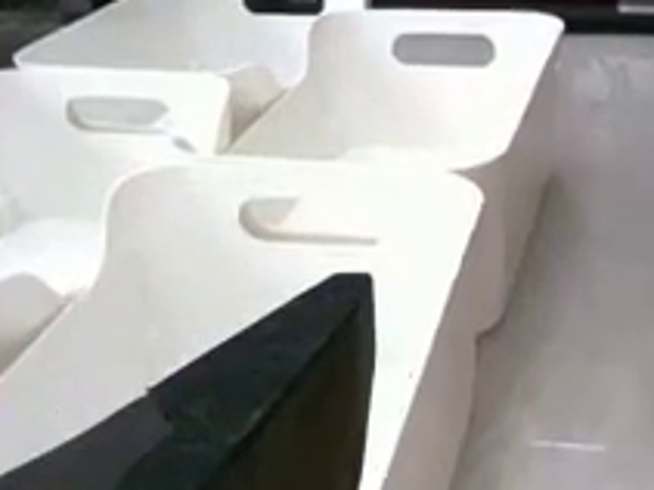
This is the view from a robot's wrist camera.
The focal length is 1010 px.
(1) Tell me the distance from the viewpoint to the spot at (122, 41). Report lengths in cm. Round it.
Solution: 61 centimeters
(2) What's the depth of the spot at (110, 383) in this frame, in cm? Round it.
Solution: 38 centimeters
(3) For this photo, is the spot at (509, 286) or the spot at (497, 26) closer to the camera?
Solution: The spot at (509, 286)
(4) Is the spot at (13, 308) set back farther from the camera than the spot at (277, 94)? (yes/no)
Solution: No
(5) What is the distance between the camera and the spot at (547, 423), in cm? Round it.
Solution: 36 centimeters
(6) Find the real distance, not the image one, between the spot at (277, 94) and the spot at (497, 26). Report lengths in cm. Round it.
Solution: 12 centimeters
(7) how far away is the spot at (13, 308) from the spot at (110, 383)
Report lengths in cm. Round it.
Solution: 6 centimeters
